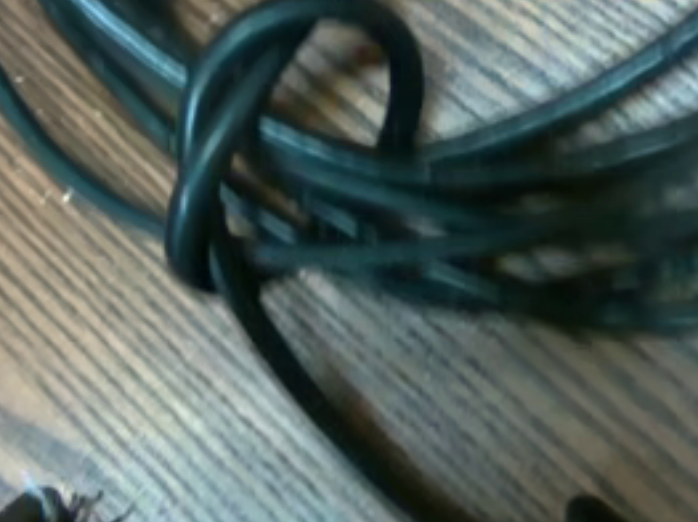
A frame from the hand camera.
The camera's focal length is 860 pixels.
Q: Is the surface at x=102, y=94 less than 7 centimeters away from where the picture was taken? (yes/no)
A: no
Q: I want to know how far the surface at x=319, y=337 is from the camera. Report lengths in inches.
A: about 5.1 inches
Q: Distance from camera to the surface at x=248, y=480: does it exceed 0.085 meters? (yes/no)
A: yes
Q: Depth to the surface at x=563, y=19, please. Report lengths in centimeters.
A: about 11.8 centimeters
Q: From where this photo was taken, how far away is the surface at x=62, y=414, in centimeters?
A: about 14.1 centimeters
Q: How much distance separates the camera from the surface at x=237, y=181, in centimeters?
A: about 12.9 centimeters
